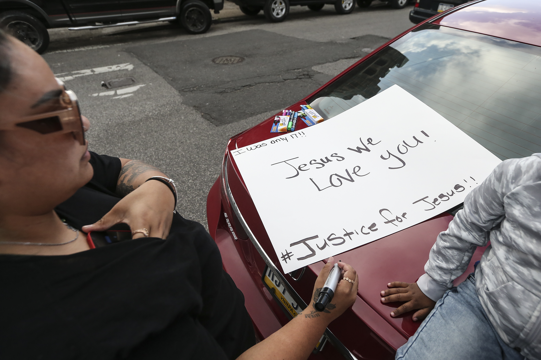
Q1. Can you tell how much farther the camera is from point (366, 110) than from the yellow license plate near (281, 292)? Round it. Tell me briefly.
A1. I'd say 26 centimetres.

Q2. am i right that point (524, 80) is further from camera than point (304, 244)
Reply YES or NO.
A2. YES

Q3. I'm wondering how far point (524, 80) is from the yellow license plate near (281, 292). Round it. Tell me briefly.
A3. That's roughly 105 centimetres.

